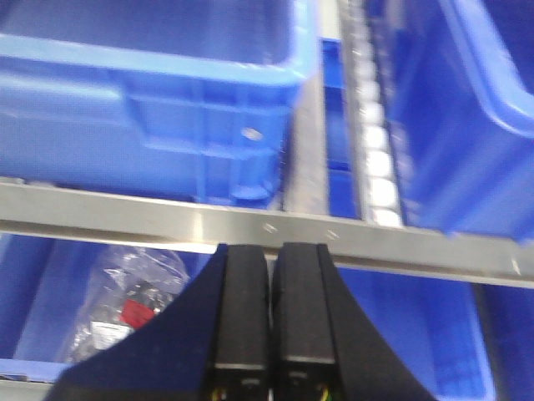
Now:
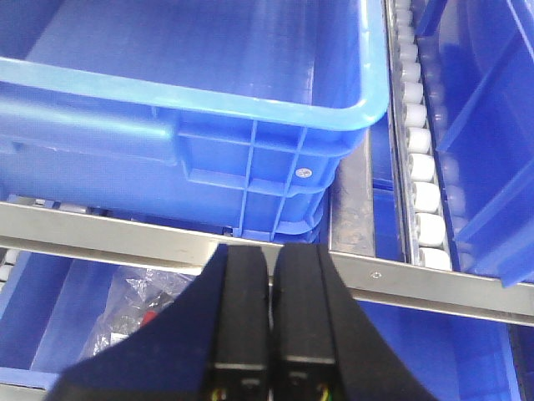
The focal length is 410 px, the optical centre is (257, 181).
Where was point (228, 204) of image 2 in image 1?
[185, 169]
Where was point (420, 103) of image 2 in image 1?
[376, 80]
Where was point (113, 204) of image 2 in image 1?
[78, 177]
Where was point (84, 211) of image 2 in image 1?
[52, 186]
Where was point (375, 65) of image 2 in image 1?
[306, 27]
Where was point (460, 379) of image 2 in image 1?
[434, 351]
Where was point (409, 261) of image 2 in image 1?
[362, 219]
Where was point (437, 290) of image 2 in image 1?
[388, 246]
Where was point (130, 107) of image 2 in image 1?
[81, 71]
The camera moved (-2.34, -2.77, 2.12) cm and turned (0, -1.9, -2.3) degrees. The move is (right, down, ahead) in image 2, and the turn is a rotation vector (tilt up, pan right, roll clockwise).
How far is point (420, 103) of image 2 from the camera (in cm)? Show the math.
In image 1: (376, 80)
Lens distortion: small
With the camera's turn undone = (376, 80) rotated by (0, 1.9, 2.3) degrees = (395, 84)
Disparity in x = 395 - 420 = -25 px
Pixels from centre = 395 - 257 = 138 px
Depth = (focal length * move right - pixels from centre * move ahead) / disparity = (410 * (-2.34) - 138 * 2.12) / (-25) = (-959.4 - 292.56) / (-25) = -1251.96 / (-25) = 50.1 cm
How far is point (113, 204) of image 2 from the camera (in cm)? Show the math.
In image 1: (78, 177)
Lens distortion: small
With the camera's turn undone = (78, 177) rotated by (0, 1.9, 2.3) degrees = (94, 170)
Disparity in y = 170 - 204 = -34 px
Pixels from centre = 170 - 181 = -11 px
Depth = (focal length * move down - pixels from centre * move ahead) / disparity = (410 * (-2.77) - (-11) * 2.12) / (-34) = (-1135.7 - (-23.32)) / (-34) = -1112.38 / (-34) = 32.7 cm
